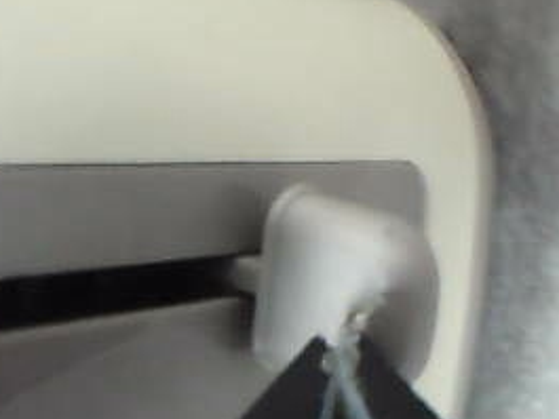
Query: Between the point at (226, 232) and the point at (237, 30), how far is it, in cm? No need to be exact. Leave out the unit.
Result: 4
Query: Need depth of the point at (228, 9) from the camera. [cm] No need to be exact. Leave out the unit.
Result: 16
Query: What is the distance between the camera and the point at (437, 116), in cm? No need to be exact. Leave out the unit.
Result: 19
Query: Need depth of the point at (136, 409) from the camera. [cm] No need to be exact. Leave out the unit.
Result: 14
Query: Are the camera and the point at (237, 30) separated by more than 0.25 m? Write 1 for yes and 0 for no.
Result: 0
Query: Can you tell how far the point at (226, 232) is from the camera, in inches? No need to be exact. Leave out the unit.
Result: 6
